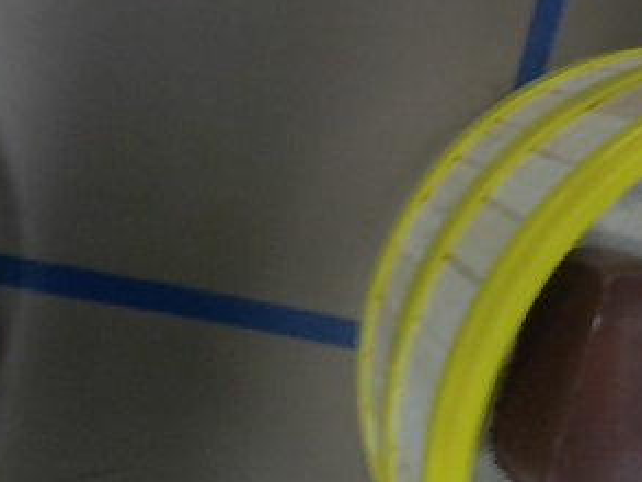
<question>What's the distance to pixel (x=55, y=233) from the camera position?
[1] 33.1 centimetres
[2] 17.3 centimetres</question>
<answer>1</answer>
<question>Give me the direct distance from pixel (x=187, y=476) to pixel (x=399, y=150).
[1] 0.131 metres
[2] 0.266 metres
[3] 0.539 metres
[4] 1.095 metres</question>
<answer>1</answer>
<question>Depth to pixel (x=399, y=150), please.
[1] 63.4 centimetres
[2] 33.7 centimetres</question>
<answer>2</answer>
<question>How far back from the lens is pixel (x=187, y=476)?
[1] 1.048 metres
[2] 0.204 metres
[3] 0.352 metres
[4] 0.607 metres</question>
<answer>3</answer>
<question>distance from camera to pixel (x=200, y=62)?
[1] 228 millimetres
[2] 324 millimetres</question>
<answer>2</answer>
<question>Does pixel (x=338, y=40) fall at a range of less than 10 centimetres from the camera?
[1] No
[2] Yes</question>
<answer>1</answer>
